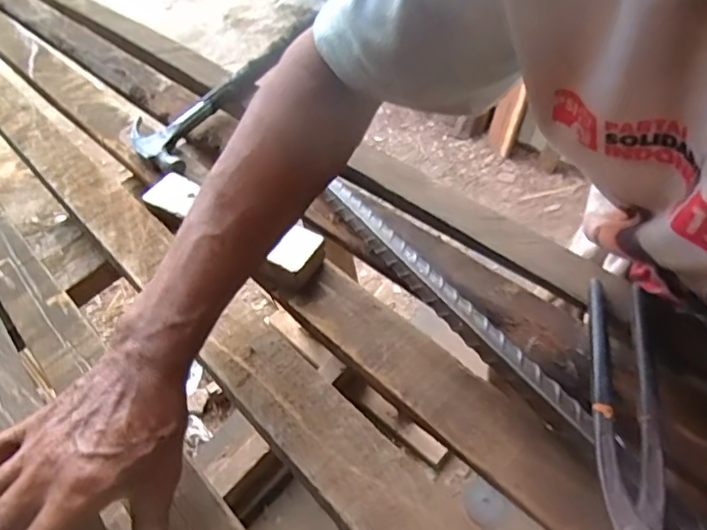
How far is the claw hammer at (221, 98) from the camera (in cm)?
70.0
